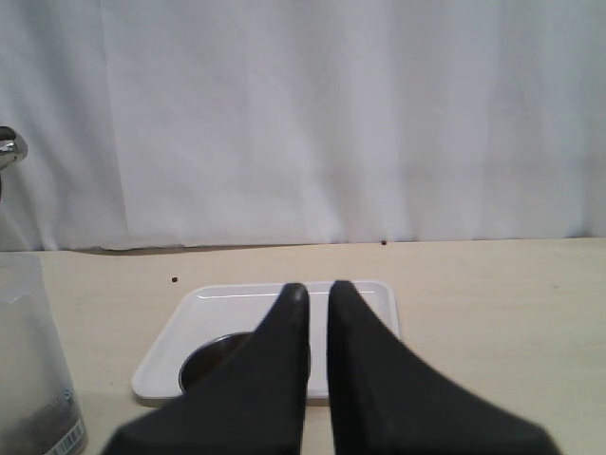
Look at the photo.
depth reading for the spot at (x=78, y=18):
24.7 in
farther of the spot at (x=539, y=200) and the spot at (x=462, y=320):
the spot at (x=539, y=200)
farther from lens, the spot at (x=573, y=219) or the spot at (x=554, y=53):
the spot at (x=573, y=219)
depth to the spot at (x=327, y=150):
26.5 in
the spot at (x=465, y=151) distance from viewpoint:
25.7 in
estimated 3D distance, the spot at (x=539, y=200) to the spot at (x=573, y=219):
2.3 in
